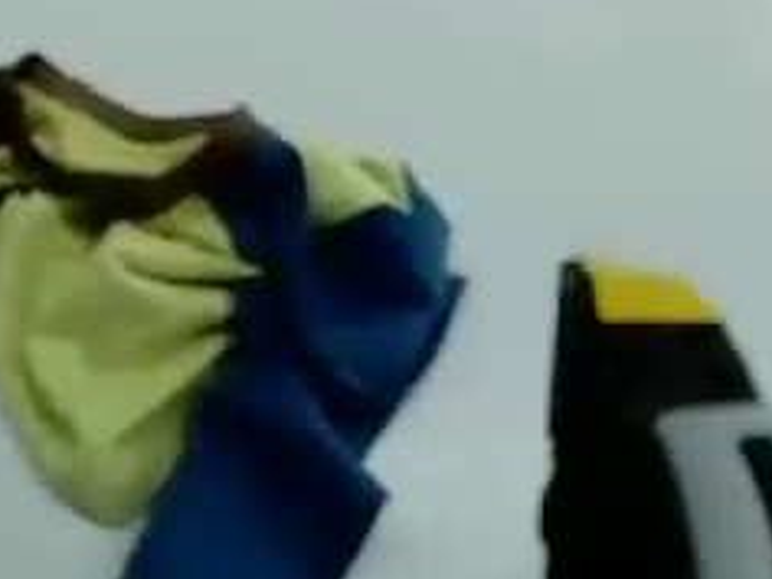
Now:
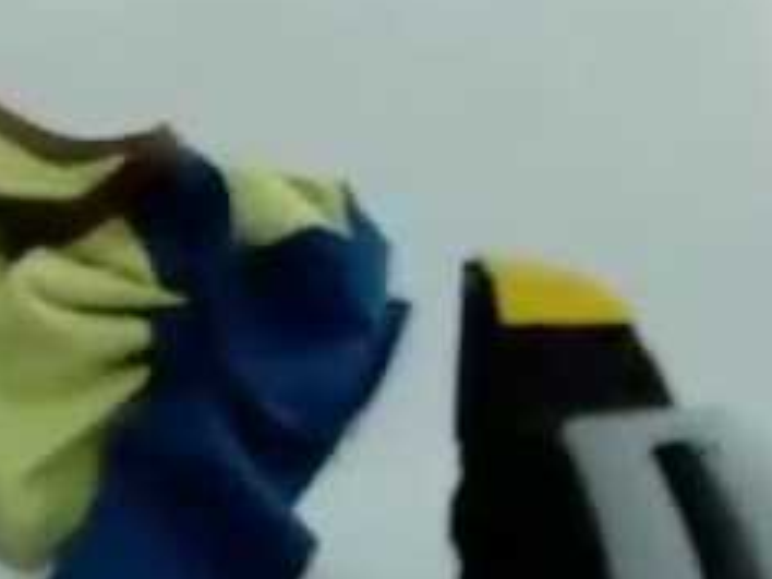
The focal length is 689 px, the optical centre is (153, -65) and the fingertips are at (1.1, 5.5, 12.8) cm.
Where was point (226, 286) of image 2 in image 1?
[302, 260]
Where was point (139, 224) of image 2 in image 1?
[217, 200]
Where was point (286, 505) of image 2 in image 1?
[357, 462]
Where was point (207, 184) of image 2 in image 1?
[284, 164]
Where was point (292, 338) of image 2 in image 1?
[361, 309]
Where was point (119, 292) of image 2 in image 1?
[202, 265]
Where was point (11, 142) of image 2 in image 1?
[94, 120]
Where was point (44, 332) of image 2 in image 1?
[133, 302]
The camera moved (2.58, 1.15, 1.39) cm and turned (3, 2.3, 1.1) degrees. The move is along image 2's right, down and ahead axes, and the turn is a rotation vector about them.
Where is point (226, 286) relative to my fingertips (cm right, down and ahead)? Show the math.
Same point in image 1: (302, 260)
Lens distortion: too large to triangulate
Depth by eye ~ 23.7 cm
Right of the camera ~ 2.7 cm
Down from the camera ~ 13.4 cm
Offset = (right, down, depth) - fingertips = (2.7, 13.4, 23.7) - (1.1, 5.5, 12.8) = (1.6, 7.9, 10.9) cm
Would the fingertips close on that exact spot? no
